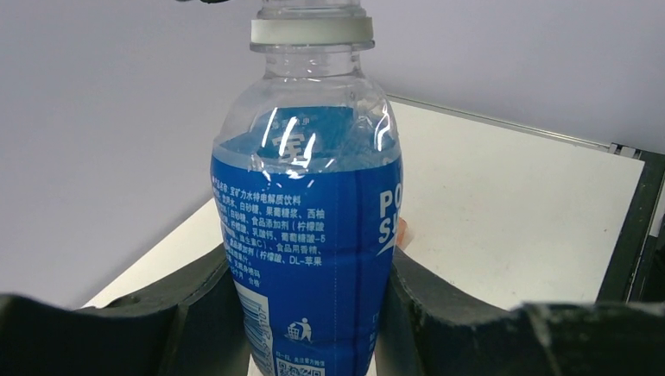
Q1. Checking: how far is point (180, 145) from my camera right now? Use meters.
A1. approx. 0.727 meters

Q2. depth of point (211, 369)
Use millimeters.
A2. approx. 83 millimeters

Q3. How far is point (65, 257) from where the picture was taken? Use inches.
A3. approx. 24.5 inches

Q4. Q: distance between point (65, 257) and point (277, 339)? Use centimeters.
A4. approx. 69.1 centimeters

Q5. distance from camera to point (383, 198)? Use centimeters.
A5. approx. 8.6 centimeters

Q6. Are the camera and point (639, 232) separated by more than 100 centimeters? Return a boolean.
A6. false

